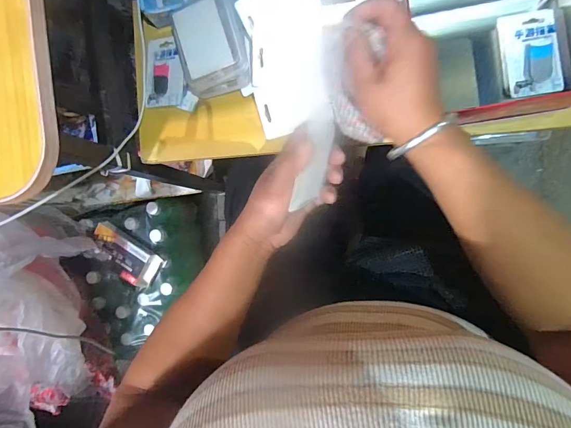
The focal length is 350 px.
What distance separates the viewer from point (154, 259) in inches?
32.08

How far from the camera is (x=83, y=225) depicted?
0.83 m

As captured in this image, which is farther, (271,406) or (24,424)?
(24,424)

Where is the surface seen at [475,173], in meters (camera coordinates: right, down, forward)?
(0.150, -0.032, 0.284)

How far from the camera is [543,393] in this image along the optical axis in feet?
0.57

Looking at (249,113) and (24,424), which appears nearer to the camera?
(249,113)

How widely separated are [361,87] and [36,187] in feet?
0.88

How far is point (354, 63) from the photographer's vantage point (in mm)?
310

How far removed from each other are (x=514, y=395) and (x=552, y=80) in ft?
1.38

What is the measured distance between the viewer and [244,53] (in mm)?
464

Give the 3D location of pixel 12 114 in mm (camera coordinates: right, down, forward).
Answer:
(-193, -71, 244)

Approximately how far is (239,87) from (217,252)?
0.26m

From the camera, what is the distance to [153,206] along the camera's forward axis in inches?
32.72

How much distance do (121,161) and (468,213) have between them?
0.42 metres

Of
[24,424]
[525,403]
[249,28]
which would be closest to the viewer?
[525,403]

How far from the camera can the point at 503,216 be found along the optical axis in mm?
279

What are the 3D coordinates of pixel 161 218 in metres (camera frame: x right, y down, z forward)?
(-0.298, 0.011, 0.835)

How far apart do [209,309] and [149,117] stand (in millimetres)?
325

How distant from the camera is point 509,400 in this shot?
16.9cm

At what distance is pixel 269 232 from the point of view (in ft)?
1.11

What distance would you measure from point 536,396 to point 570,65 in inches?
17.36

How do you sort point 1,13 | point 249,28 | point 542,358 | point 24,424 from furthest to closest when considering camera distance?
point 24,424 → point 249,28 → point 542,358 → point 1,13

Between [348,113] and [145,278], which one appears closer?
[348,113]
